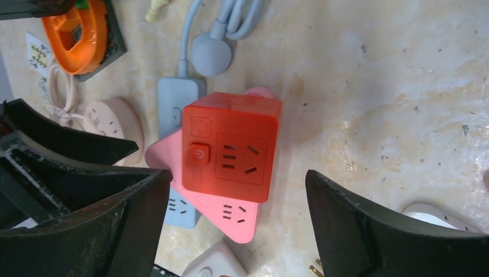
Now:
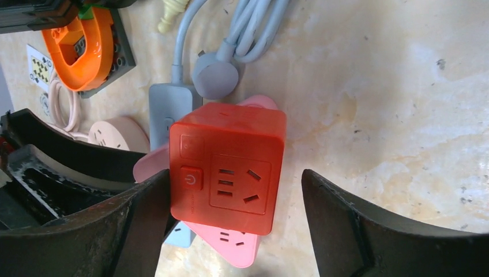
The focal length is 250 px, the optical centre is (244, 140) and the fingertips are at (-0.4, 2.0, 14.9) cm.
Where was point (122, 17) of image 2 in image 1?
[115, 7]
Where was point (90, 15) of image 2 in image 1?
[86, 5]
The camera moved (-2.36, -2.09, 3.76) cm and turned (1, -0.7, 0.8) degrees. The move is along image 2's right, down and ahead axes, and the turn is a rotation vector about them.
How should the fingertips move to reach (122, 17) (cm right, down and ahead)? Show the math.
In image 1: (115, 7)
Lens distortion: small
Corrected for the turn = (115, 7) rotated by (-1, 0.7, -0.8) degrees = (118, 15)
Disparity in x = 118 - 122 = -4 px, too small to triangulate
Depth by eye ≈ 27.7 cm
Right of the camera ≈ -13.7 cm
Down from the camera ≈ -13.8 cm
From the fingertips = (right, down, depth) - fingertips = (-13.7, -13.8, 27.7) - (-0.4, 2.0, 14.9) = (-13.3, -15.8, 12.8) cm
Between the fingers? no
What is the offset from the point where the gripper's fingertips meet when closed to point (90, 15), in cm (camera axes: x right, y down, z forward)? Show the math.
In image 1: (86, 5)
Lens distortion: small
Corrected for the turn = (86, 5) rotated by (-1, 0.7, -0.8) degrees = (90, 14)
Disparity in y = 14 - 15 = -1 px, too small to triangulate
Depth by eye ≈ 26.2 cm
Right of the camera ≈ -16.4 cm
Down from the camera ≈ -13.3 cm
From the fingertips = (right, down, depth) - fingertips = (-16.4, -13.3, 26.2) - (-0.4, 2.0, 14.9) = (-16.0, -15.3, 11.3) cm
Between the fingers? no
